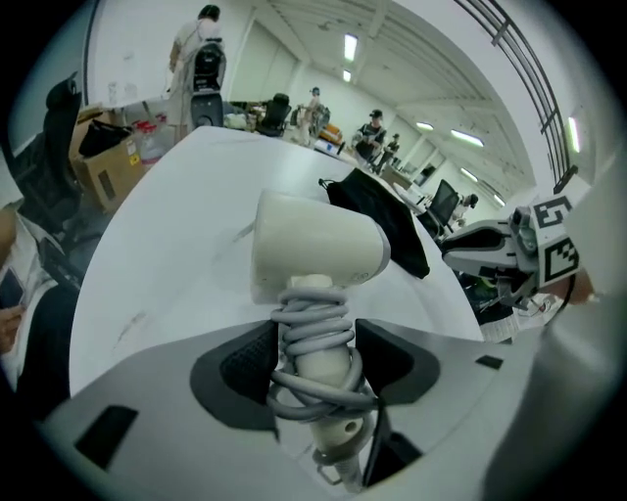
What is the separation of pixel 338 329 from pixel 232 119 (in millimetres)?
3211

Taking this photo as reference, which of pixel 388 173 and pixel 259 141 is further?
pixel 388 173

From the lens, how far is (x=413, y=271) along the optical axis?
0.240 m

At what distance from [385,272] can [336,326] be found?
165mm

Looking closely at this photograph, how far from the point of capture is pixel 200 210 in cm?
14.1

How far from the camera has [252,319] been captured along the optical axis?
10.7 cm

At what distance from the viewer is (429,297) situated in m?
0.230

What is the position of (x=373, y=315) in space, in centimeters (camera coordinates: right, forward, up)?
(6.8, 15.8, -8.1)

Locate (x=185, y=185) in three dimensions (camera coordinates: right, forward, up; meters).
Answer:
(-0.172, 0.149, 0.082)

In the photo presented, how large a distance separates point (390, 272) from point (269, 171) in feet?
0.892

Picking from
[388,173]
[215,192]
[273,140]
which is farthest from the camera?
[388,173]

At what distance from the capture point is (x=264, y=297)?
4.81 inches

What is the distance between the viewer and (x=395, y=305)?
0.595ft

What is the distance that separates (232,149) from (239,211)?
0.193 metres

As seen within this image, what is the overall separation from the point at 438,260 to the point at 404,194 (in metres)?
2.035

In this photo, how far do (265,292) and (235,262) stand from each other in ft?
0.130

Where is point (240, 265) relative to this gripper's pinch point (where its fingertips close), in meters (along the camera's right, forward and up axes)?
(-0.079, 0.020, 0.036)

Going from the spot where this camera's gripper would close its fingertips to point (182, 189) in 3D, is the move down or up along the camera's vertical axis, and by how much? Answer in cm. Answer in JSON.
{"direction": "up", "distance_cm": 12.8}

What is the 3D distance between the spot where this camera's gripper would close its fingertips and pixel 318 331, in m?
0.035

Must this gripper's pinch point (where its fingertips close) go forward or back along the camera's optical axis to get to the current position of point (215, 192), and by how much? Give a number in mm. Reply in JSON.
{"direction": "forward", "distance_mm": 55}

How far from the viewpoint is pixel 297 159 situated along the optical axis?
1.078 ft

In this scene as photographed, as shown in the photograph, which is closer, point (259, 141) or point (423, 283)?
point (423, 283)

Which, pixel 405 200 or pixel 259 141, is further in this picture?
pixel 405 200

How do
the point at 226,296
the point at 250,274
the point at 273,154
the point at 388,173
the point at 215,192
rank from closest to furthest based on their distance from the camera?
the point at 226,296, the point at 250,274, the point at 215,192, the point at 273,154, the point at 388,173

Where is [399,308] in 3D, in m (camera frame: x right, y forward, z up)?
(0.116, 0.182, -0.086)

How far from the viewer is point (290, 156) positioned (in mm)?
327

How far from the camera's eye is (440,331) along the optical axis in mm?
190
